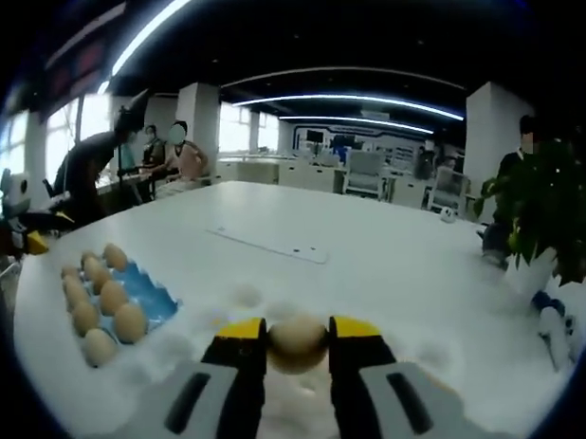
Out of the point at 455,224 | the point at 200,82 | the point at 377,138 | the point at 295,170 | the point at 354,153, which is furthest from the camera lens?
the point at 377,138

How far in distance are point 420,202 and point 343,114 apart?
4682 mm

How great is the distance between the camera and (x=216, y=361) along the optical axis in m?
0.057

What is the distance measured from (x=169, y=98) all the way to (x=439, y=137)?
24.769 feet

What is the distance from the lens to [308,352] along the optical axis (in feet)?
0.288

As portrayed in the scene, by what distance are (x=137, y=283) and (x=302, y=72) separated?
4.347m

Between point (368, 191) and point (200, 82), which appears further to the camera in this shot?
point (200, 82)

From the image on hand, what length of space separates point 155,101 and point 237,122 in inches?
102.11

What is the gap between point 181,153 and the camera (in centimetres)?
194.1

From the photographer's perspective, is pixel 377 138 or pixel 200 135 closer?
pixel 200 135

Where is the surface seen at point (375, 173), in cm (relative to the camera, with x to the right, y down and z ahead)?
(96.7, -55.7, 218.0)

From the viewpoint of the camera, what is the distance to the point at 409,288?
26.5 cm

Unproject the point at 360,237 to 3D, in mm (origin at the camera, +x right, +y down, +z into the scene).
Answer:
(162, 43, 457)

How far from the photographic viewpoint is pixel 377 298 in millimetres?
250

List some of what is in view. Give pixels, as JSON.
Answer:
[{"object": "leafy potted plant", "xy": [538, 213]}]

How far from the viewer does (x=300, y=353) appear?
0.087 meters

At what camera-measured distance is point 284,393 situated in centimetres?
10.3

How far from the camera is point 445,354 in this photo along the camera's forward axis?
13.6 centimetres
